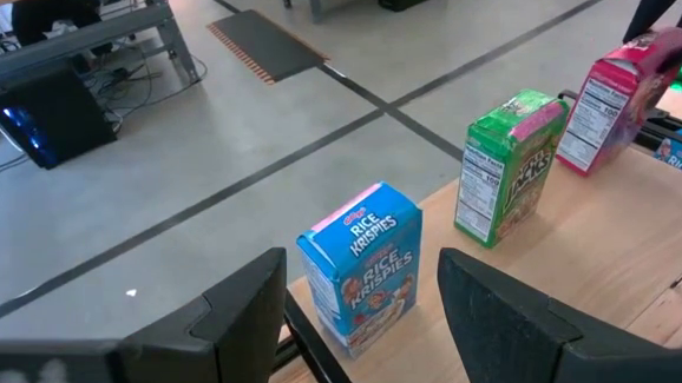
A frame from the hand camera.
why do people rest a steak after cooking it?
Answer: resting lets the juices settle back into the meat so fewer run out when you cut it.
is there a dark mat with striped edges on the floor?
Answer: yes, there's a dark mat with striped edges on the floor near the top.
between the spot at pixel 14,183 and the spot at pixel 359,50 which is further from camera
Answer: The spot at pixel 359,50, I'd say.
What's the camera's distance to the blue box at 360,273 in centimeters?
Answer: Close to 23 cm.
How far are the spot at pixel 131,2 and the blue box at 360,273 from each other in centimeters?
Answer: Roughly 382 cm in a straight line.
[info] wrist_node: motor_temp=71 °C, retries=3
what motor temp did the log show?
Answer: 71 °c
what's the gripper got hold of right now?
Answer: it isn't holding anything, its black fingers are open.
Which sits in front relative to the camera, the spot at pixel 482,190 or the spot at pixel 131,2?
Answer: Should be the spot at pixel 482,190.
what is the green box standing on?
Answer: the green box is standing on a light wooden surface.
